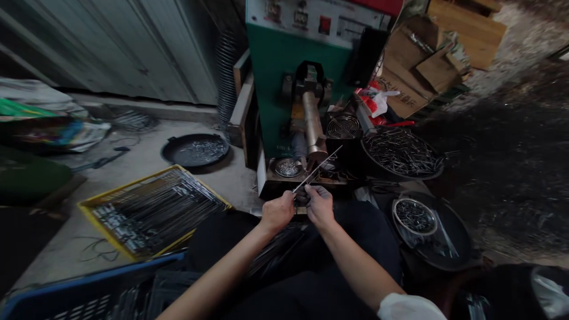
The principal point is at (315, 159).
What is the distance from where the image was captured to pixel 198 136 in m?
1.145

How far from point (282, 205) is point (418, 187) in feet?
2.938

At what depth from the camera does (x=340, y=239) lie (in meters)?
0.304

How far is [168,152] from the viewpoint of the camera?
1019 millimetres

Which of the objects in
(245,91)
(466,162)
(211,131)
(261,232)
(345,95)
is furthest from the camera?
(466,162)

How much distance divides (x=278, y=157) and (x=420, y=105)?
1089mm

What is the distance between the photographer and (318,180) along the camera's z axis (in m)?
0.937

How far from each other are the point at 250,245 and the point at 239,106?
0.437 meters

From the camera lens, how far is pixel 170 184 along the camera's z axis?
28.43 inches

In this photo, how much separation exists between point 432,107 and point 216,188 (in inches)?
78.75

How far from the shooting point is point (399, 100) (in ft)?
3.056

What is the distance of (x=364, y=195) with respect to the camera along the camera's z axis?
2.764 feet

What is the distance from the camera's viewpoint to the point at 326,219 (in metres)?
0.316

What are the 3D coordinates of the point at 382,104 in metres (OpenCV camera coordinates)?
(0.308, -0.336, 0.644)

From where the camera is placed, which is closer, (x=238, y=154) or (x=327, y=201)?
(x=327, y=201)

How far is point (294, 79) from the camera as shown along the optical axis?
428 millimetres

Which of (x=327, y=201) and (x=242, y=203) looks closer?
(x=327, y=201)

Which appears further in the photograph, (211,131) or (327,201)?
(211,131)

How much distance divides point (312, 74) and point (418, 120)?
148.3cm

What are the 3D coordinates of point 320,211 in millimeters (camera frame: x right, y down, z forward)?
(11, 159, 323)

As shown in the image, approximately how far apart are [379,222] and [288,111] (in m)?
0.628

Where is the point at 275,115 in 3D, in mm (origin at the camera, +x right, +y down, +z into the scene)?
(-171, -252, 595)

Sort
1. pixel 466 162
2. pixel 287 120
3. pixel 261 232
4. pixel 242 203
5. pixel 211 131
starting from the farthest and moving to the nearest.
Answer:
pixel 466 162 → pixel 211 131 → pixel 242 203 → pixel 287 120 → pixel 261 232
